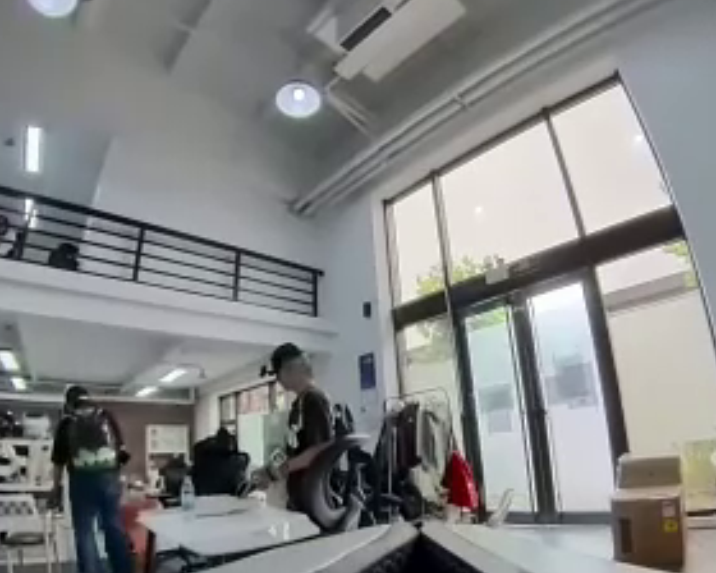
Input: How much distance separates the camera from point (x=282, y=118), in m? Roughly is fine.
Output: Around 6.0 m.
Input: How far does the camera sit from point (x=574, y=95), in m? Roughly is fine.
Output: It's about 3.8 m away.
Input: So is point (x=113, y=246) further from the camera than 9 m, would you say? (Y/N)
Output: N
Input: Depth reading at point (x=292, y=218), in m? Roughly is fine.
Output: It's about 6.2 m away.
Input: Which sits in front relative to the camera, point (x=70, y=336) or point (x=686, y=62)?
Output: The closer one is point (x=686, y=62).
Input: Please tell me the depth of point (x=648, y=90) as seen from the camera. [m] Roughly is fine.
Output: The depth is 3.0 m.
